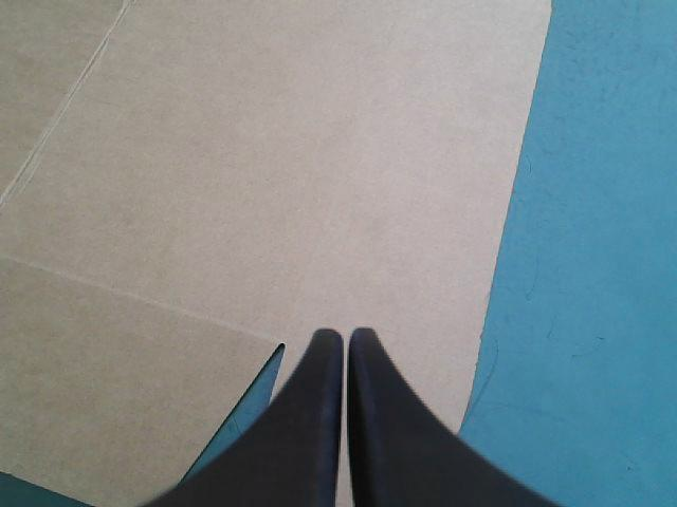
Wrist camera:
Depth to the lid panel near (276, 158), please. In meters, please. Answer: Estimated at 0.293 m.
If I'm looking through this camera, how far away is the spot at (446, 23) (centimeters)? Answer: Somewhere near 36.0 cm.
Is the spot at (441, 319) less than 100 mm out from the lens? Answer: no
